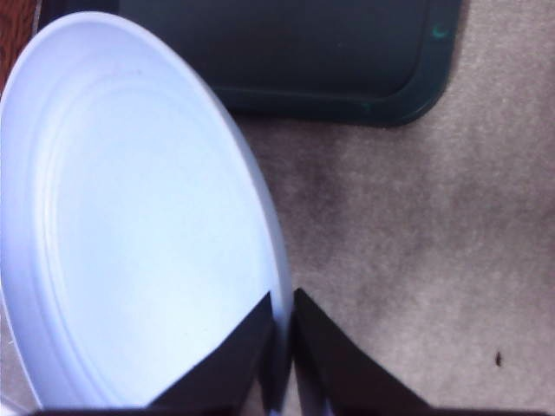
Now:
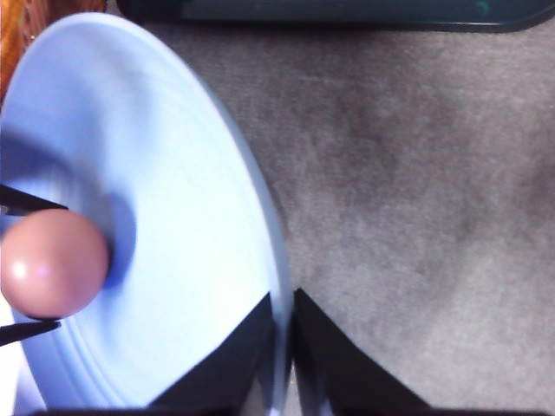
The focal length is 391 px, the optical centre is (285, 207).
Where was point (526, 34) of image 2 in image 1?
[401, 130]
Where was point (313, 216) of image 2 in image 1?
hidden
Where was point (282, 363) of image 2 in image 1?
on the gripper
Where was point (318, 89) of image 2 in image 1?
hidden
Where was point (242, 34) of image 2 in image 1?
hidden
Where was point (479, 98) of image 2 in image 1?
[368, 180]
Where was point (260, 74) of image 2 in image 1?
hidden
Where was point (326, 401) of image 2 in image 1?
on the gripper
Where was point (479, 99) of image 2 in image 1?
[368, 181]
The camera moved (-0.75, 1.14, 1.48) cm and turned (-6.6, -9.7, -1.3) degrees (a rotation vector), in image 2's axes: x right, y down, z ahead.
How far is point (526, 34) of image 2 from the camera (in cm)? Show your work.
Same point in image 1: (401, 130)
Lens distortion: small
Without the rotation = (401, 130) rotated by (6.6, 9.7, 1.3) degrees = (485, 78)
Parallax in y = 78 − 34 = 44 px
Pixels from centre = 78 − 207 = -129 px
Depth = (focal length × move down − pixels from centre × move ahead) / parallax = (391 × 1.14 − (-129) × 1.48) / 44 = (445.74 − (-190.92)) / 44 = 636.66 / 44 = 14.5 cm
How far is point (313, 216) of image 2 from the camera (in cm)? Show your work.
Same point in image 1: hidden, so can't triangulate
Depth by eye ≈ 19.7 cm
